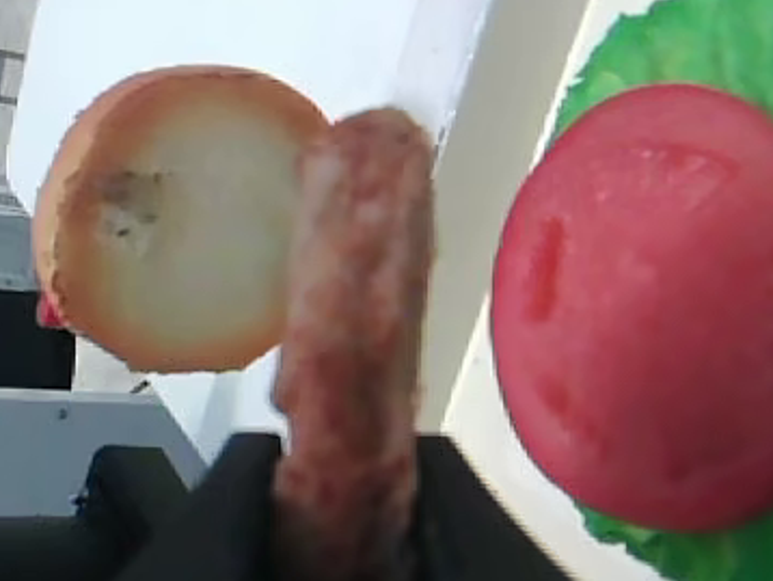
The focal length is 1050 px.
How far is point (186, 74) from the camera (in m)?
0.293
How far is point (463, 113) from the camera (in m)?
0.267
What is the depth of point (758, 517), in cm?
18.6
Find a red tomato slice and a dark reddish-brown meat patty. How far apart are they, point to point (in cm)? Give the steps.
Red tomato slice: at (681, 307), depth ~ 19.3 cm
Dark reddish-brown meat patty: at (353, 359), depth ~ 10.1 cm
Difference in the image plane ~ 6.1 cm
Depth difference = 19.3 - 10.1 = 9.2 cm
Straight-line distance = sqrt(difference in the image plane**2 + depth difference**2) = sqrt(6.1**2 + 9.2**2) = 11.0 cm
